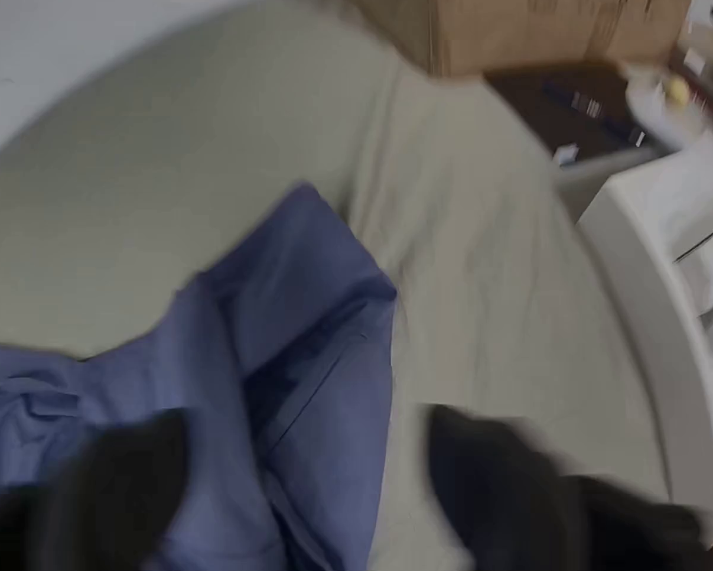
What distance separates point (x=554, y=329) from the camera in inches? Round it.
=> 9
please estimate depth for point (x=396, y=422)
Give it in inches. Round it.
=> 9
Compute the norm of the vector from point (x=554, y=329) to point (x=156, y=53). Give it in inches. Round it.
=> 33
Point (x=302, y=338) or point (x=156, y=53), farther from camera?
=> point (x=156, y=53)
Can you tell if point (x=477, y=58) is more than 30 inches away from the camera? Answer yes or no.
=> no
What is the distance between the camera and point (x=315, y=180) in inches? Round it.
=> 12
